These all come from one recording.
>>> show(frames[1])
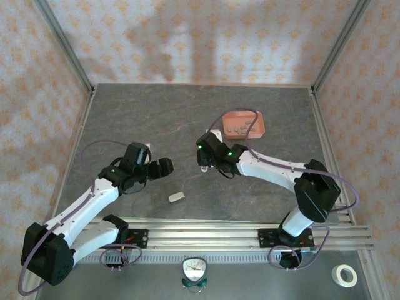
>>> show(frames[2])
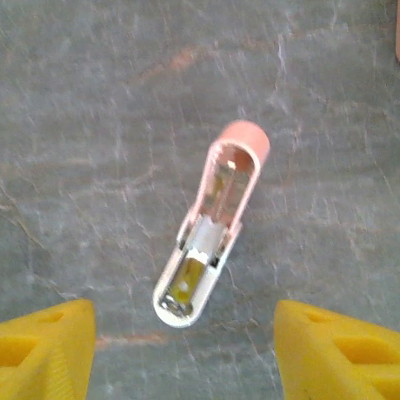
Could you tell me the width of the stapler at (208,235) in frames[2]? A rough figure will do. Around 1 inch.
